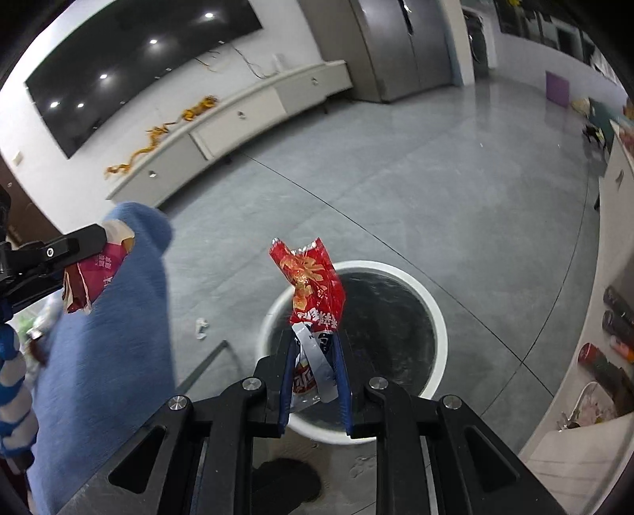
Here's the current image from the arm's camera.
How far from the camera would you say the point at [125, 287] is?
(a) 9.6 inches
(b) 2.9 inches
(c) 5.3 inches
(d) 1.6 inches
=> (a)
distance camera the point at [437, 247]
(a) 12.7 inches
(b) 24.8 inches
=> (b)
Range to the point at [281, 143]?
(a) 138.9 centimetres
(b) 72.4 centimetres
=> (a)
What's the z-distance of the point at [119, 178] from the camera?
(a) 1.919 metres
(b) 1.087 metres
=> (b)
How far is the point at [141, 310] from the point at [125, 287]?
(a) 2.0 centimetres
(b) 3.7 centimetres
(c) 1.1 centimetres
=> (b)
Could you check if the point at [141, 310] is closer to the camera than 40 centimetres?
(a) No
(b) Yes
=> (b)
